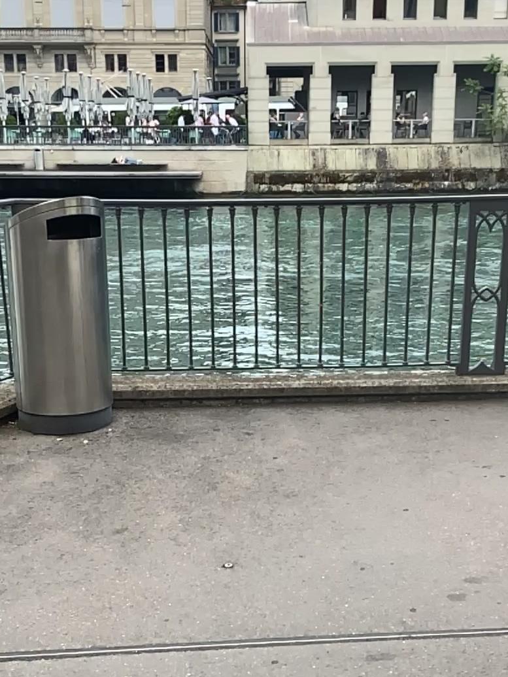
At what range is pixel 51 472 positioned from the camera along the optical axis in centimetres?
468

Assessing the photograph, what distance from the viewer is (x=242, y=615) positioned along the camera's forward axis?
10.8 feet

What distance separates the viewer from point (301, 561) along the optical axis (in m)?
3.69

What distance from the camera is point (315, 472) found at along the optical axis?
4616 millimetres

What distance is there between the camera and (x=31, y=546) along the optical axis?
386cm

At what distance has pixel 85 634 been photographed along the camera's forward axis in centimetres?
317

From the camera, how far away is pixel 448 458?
4.75 meters

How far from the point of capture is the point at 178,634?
10.4ft
